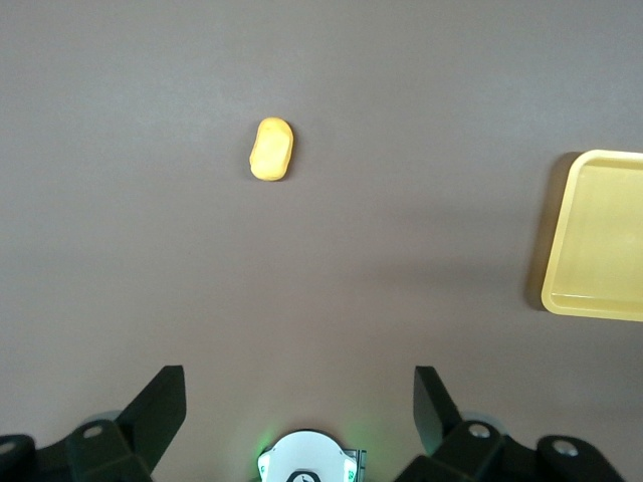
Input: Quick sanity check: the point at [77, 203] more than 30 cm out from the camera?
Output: yes
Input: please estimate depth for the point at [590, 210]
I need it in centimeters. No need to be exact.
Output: About 61 cm.
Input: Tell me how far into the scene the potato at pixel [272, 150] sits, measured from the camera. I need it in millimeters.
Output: Estimated at 566 mm.
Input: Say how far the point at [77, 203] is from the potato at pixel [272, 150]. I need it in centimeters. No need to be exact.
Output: Just about 35 cm.
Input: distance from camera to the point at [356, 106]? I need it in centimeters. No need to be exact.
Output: 59 cm from the camera.
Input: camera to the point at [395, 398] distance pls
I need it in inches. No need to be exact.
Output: 28 in from the camera.
